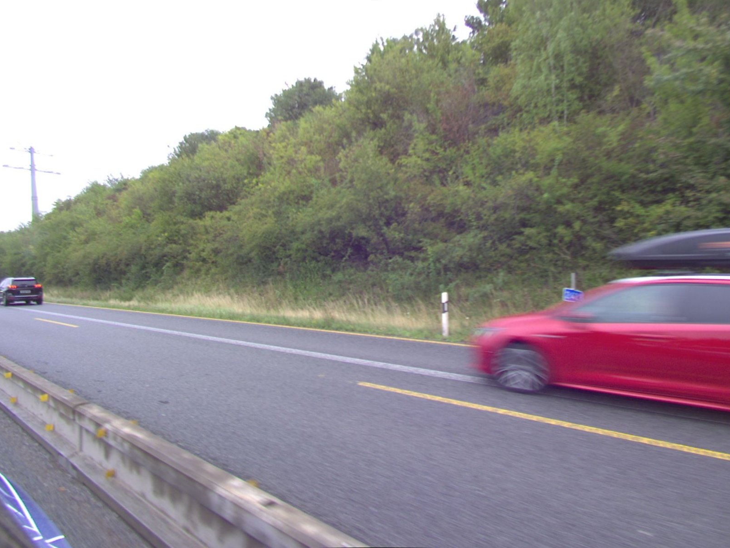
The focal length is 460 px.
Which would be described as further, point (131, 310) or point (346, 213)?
point (131, 310)

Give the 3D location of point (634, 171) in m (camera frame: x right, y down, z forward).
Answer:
(6.59, -2.42, 10.90)

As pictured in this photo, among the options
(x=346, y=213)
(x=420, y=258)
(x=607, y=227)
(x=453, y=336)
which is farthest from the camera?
(x=346, y=213)

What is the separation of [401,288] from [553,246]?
16.1 ft

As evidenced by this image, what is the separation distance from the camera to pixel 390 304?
584 inches

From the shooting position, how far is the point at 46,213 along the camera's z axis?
196 ft

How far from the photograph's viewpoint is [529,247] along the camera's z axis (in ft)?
43.0

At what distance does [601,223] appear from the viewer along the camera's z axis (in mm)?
12357

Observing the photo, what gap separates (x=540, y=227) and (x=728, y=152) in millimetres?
4374

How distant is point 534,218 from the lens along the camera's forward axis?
42.0ft

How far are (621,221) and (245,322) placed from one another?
1155cm

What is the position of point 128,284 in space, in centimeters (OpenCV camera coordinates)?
(-1615, 67, 3164)

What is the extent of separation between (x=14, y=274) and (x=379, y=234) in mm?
50850

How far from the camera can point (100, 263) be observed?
31218 millimetres

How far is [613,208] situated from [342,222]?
959 centimetres

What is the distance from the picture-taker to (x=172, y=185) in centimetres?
3132

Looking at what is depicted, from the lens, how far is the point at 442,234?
580 inches

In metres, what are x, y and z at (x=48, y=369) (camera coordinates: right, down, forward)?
(-5.35, 1.56, 7.87)

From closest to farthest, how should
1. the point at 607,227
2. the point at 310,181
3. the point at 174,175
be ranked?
the point at 607,227
the point at 310,181
the point at 174,175

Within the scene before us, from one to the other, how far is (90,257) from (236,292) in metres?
19.4

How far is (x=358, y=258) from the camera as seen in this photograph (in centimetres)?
1771

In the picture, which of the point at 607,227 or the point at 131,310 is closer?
the point at 607,227

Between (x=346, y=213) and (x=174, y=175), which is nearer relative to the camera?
(x=346, y=213)
